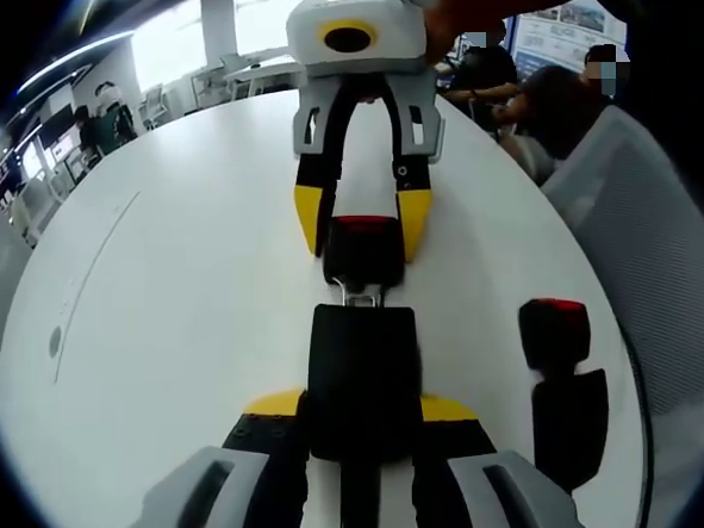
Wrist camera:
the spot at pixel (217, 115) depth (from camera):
473mm
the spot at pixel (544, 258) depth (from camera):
182mm
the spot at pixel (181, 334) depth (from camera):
140mm
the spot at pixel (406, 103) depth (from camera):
134mm
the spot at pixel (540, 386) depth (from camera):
108mm
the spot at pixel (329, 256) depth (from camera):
157mm
